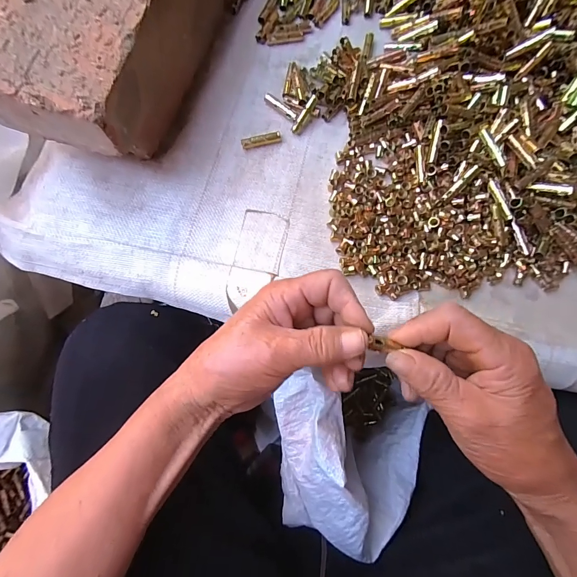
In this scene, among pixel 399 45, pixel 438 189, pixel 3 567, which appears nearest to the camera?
pixel 3 567

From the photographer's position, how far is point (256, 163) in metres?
0.34

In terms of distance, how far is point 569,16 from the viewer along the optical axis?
316 millimetres

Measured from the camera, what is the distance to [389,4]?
36.9 cm

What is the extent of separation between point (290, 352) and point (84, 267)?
22.9 cm

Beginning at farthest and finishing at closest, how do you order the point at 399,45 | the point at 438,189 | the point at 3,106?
the point at 399,45, the point at 438,189, the point at 3,106

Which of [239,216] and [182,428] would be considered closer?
[182,428]

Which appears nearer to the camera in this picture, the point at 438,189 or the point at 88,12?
the point at 88,12

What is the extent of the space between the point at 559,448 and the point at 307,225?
24.0cm

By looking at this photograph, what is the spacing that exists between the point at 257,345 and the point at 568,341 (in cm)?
28.0

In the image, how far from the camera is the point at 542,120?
326mm

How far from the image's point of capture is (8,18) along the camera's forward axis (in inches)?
9.39

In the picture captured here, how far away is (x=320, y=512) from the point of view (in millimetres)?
340

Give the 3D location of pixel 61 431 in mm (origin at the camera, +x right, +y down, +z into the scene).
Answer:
(-192, 121, 282)

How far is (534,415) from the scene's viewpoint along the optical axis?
7.03 inches

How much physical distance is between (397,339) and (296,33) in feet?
1.16

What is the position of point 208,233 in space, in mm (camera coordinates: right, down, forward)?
(-75, -52, 314)

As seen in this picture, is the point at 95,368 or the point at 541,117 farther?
the point at 541,117

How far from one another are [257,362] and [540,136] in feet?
1.08

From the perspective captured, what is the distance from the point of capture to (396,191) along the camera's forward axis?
0.32m

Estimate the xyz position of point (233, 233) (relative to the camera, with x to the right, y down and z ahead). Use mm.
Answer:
(-52, -52, 316)

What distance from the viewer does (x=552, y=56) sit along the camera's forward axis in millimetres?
330

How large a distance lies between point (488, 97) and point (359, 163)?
0.446 ft
